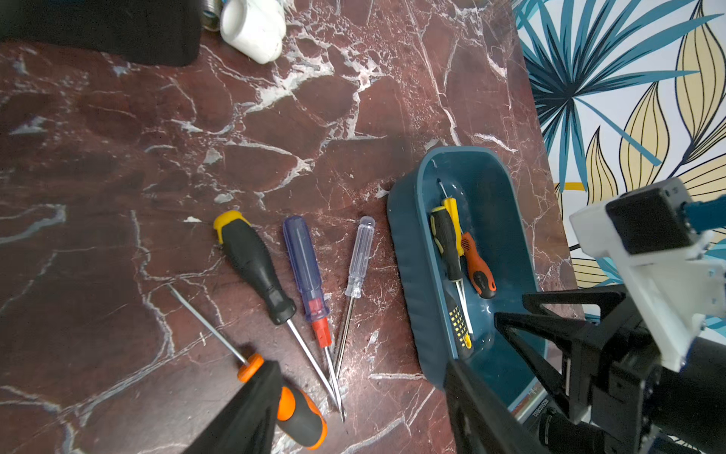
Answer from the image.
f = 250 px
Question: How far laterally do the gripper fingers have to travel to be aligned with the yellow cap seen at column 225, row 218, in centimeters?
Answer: 9.5 centimeters to the left.

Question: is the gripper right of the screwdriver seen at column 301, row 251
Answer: Yes.

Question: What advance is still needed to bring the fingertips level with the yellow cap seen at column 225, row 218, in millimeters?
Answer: 98 millimeters.

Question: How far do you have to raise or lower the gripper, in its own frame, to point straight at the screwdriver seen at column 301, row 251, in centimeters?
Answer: 2.4 centimeters down.

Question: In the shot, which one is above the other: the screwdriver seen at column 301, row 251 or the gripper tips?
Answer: The screwdriver seen at column 301, row 251.

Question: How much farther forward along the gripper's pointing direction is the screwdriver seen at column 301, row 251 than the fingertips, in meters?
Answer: 0.115 meters.

